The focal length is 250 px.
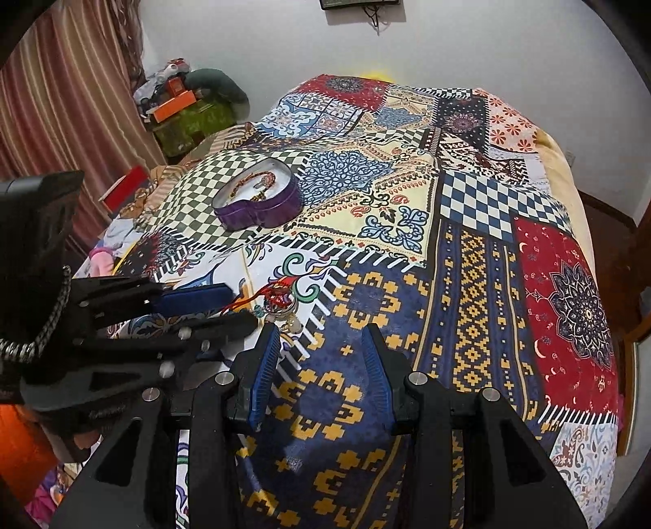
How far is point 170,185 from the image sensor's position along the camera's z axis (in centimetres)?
79.0

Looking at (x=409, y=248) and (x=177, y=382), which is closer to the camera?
(x=177, y=382)

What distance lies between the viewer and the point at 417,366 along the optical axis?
122mm

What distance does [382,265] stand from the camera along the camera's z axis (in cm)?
16.9

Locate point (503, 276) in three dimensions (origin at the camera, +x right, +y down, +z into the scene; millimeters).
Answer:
(155, 6, 167)

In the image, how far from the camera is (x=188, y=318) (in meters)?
0.157

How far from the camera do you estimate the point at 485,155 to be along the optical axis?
0.406 m

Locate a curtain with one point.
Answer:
(61,101)

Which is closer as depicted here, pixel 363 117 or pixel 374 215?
pixel 374 215

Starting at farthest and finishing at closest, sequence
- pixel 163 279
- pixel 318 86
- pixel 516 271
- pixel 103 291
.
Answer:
pixel 318 86 → pixel 163 279 → pixel 516 271 → pixel 103 291

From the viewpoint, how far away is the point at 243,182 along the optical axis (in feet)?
0.922

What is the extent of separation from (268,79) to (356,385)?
5.701 feet

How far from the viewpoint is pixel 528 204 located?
0.690 ft

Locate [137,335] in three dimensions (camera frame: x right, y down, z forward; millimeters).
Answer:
(-136, 50, 151)

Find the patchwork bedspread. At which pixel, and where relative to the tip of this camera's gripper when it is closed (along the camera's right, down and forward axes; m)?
[467,252], offset (0.125, -0.050, 0.053)

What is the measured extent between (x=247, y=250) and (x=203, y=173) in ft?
0.751

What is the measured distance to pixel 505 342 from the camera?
126mm

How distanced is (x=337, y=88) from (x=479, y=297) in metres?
0.666

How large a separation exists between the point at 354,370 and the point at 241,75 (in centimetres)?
184.1
